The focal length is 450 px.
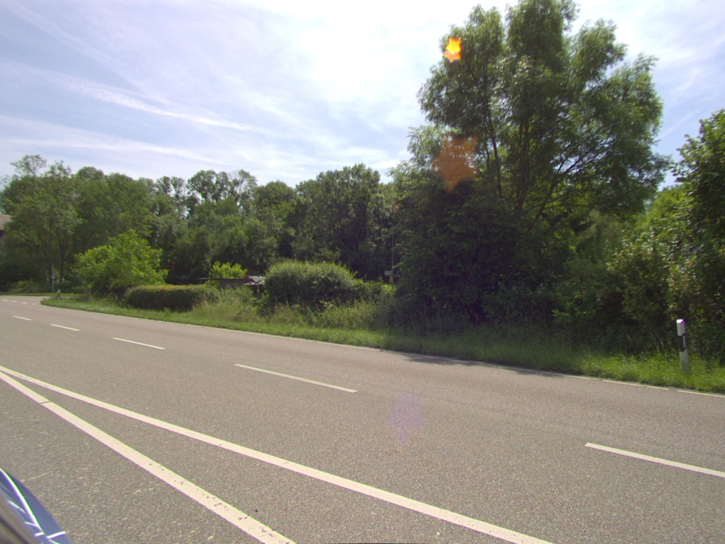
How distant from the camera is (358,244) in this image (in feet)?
205

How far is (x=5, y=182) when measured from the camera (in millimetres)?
56309

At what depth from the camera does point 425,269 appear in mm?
12937

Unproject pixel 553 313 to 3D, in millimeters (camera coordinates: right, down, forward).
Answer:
(4928, 1048, 11494)

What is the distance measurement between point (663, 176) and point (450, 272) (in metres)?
7.14

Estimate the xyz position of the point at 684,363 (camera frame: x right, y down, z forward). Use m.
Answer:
(5.10, 1.40, 6.96)

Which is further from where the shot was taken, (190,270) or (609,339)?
(190,270)

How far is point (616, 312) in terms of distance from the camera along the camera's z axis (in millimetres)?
10012

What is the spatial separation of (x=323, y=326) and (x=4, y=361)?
27.1 ft

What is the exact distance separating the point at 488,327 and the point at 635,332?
3.45m

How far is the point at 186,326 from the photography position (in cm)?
1725

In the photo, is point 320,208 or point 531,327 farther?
point 320,208

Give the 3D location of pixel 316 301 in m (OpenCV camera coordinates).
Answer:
(-1.73, 1.08, 17.28)

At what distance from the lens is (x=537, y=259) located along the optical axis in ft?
38.9

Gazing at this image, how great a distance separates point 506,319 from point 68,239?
61.4 metres

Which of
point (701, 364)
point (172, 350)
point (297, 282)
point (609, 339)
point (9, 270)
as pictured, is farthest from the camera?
point (9, 270)

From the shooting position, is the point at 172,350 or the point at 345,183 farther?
the point at 345,183

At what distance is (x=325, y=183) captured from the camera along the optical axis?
69.1 m

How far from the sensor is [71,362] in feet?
28.5

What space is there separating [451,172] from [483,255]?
253 cm

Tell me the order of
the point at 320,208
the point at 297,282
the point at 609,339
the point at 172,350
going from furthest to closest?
the point at 320,208
the point at 297,282
the point at 172,350
the point at 609,339

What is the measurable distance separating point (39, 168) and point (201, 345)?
59640mm

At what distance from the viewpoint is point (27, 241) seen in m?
61.3
